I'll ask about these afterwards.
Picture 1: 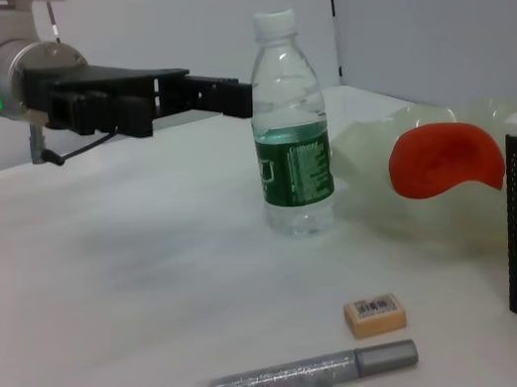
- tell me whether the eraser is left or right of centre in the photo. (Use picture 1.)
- Right
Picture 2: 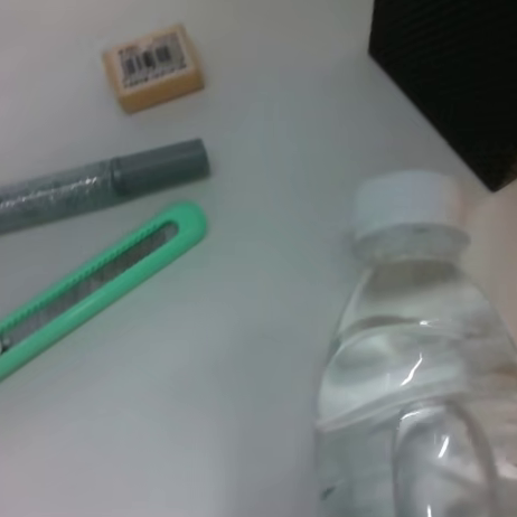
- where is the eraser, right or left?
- Left
